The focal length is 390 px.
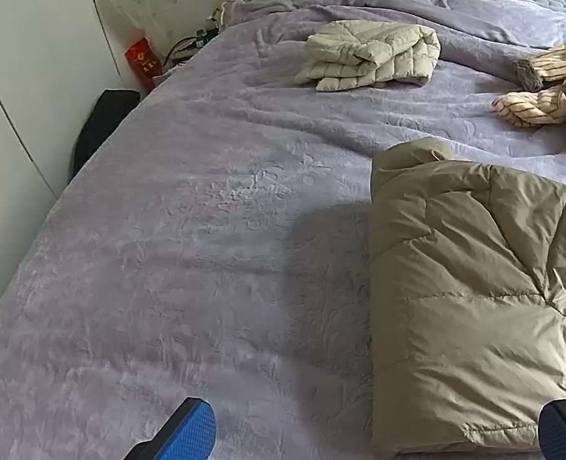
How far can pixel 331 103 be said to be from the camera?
86.8 centimetres

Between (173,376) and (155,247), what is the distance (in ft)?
0.806

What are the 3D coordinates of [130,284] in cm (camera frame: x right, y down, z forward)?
(-25.3, 7.8, 60.2)

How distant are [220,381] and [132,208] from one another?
434 mm

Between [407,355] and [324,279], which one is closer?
[407,355]

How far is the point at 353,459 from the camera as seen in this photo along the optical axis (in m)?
0.350

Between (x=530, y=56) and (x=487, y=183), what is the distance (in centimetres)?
74.2

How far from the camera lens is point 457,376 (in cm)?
30.5

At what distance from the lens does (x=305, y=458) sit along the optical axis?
0.363 metres

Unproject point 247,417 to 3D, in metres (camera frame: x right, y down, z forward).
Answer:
(-0.049, 0.211, 0.412)

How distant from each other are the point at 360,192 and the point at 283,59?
2.181 ft

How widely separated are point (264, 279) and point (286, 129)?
396mm

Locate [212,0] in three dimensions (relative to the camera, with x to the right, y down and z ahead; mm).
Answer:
(-429, -1178, 1745)

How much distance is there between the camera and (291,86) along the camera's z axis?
969 mm

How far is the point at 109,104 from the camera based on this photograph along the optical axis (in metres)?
1.746

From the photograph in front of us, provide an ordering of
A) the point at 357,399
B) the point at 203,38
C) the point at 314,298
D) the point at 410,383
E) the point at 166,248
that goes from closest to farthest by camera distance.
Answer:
the point at 410,383 < the point at 357,399 < the point at 314,298 < the point at 166,248 < the point at 203,38

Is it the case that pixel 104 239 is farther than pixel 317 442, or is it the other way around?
pixel 104 239

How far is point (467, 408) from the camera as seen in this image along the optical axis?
28.4 centimetres

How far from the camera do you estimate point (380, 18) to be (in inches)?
44.74

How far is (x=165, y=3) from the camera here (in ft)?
5.496

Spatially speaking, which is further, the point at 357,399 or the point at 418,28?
the point at 418,28

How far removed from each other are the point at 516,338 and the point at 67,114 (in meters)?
1.957

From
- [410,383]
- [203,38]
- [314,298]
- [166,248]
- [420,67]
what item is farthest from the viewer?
[203,38]
